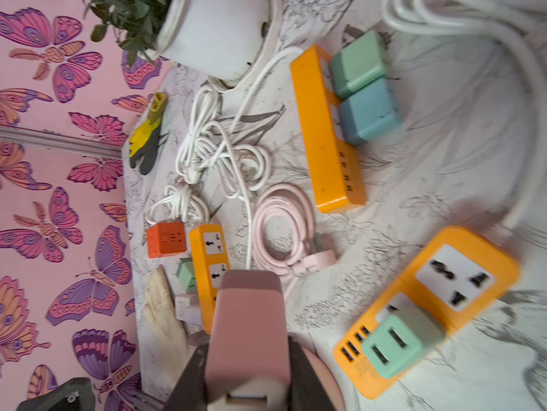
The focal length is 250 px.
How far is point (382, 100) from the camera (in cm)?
22.1
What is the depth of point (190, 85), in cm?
51.8
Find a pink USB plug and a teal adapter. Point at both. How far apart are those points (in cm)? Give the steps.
Pink USB plug: pixel (246, 374), depth ≈ 7.1 cm
Teal adapter: pixel (410, 332), depth ≈ 16.0 cm
Offset across the image ≈ 11.0 cm
Depth offset = 16.0 - 7.1 = 8.9 cm
Straight-line distance = sqrt(offset across the image^2 + depth offset^2) = sqrt(11.0^2 + 8.9^2) = 14.1 cm
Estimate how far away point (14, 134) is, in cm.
71.1
